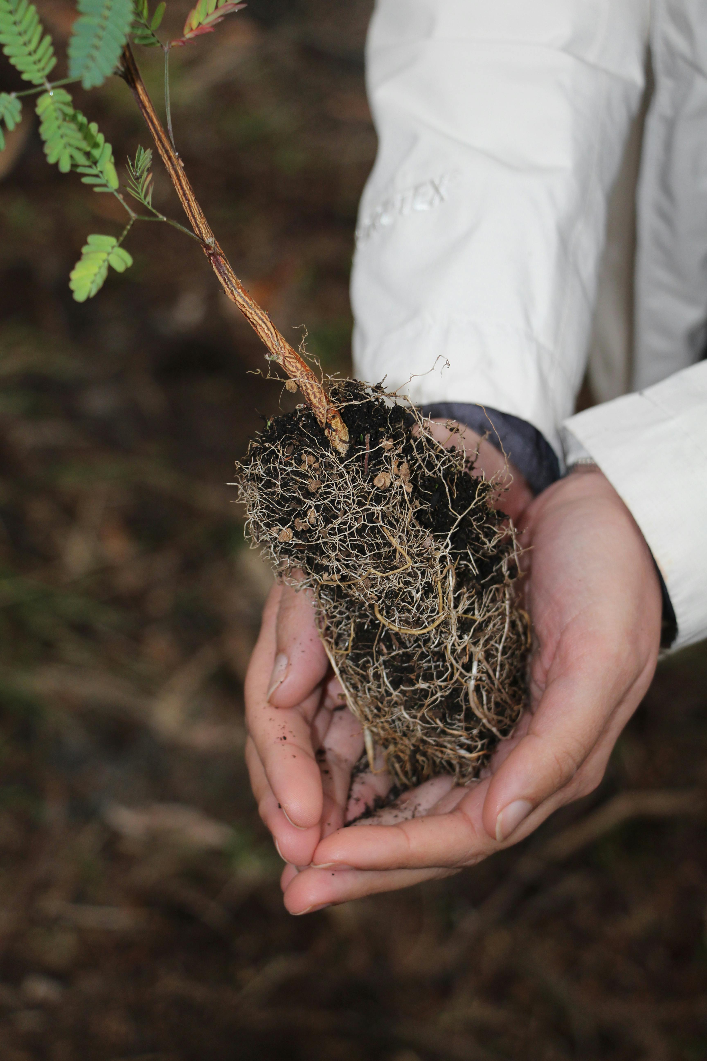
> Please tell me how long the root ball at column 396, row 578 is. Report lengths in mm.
142 mm
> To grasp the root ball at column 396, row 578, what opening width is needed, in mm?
75 mm
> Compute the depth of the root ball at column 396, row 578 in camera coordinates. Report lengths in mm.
296 mm
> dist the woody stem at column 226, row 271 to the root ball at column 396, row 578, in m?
0.118 m
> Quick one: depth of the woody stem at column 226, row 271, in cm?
24.3 cm
